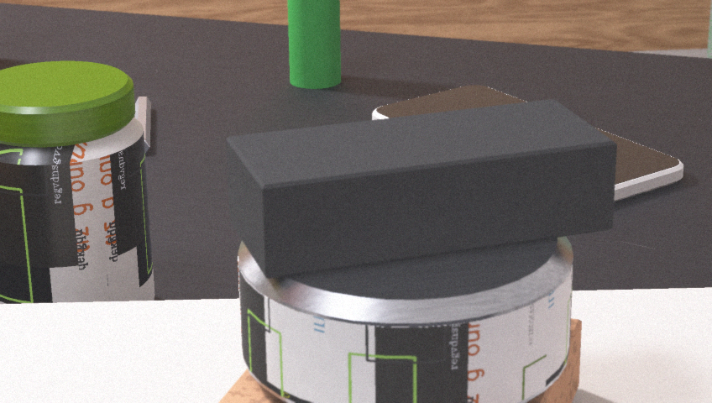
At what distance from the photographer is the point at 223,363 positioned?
17.75 inches

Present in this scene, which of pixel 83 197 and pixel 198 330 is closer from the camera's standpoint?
pixel 198 330

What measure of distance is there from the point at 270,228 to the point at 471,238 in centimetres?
5.2

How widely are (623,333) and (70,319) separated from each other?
0.169m

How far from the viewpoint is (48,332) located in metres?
0.471

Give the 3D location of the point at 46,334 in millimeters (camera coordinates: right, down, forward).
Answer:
(-94, 40, 470)

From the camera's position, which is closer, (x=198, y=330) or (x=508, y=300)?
(x=508, y=300)

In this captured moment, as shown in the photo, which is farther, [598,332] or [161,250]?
[161,250]

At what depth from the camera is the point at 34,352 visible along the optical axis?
1.506 feet

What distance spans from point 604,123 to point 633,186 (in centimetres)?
10.3

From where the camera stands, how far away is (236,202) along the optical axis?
39.0 centimetres

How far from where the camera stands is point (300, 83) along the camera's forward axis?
2.844 feet

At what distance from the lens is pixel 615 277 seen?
63.0 centimetres

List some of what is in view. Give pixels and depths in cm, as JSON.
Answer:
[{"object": "can", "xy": [412, 327], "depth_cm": 35.6}, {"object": "jar", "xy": [72, 186], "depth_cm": 55.1}]

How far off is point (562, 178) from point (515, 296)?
0.120 feet

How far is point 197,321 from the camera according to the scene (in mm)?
476

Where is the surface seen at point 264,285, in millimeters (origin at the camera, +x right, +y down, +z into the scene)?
(-22, 20, 374)

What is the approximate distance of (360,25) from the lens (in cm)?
328.4
